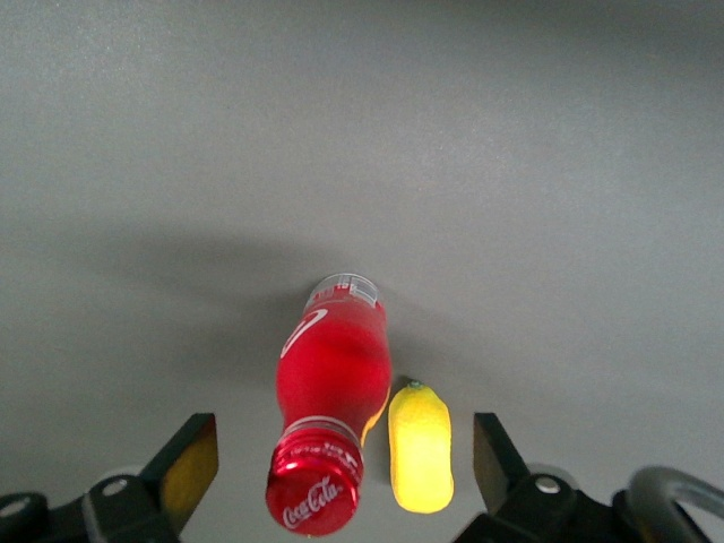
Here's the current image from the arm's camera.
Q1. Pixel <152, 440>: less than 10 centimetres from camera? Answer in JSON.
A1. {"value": false}

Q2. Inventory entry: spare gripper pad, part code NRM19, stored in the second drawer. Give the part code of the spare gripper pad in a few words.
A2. NRM19

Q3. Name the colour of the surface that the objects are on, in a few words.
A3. Plain grey

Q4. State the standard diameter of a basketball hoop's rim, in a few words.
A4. 18 inches (about 46 cm)

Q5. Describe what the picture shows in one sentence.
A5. A red Coca-Cola bottle and a yellow oblong object sit side by side on a grey surface between two black gripper fingers.

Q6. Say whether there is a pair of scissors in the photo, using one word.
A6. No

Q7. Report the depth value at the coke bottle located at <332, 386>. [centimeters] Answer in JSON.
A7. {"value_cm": 15.1}

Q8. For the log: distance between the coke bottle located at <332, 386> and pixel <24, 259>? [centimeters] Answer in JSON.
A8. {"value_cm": 25.1}

